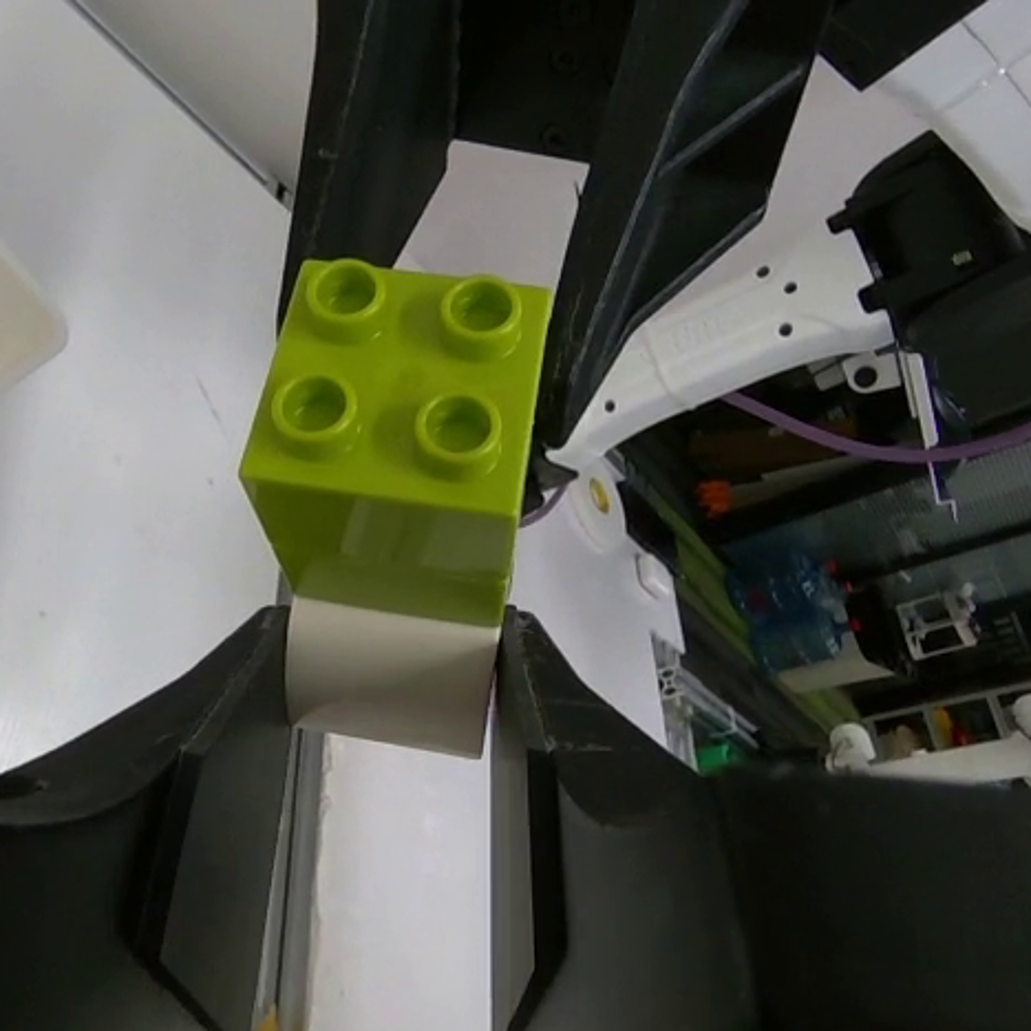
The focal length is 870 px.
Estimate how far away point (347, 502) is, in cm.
9.8
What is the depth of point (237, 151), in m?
0.67
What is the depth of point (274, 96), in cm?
66.1
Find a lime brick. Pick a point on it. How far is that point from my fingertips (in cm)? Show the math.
Where the fingertips would meet: at (375, 634), depth ≈ 14.9 cm
Lime brick: at (383, 469), depth ≈ 9.6 cm
Forward = object depth - fingertip depth = 9.6 - 14.9 = -5.3 cm
Right of the fingertips ≈ 0.3 cm
Down from the fingertips ≈ -2.4 cm
Straight-line distance = sqrt(forward^2 + right^2 + down^2) = sqrt((-5.3)^2 + 0.3^2 + (-2.4)^2) = 5.8 cm
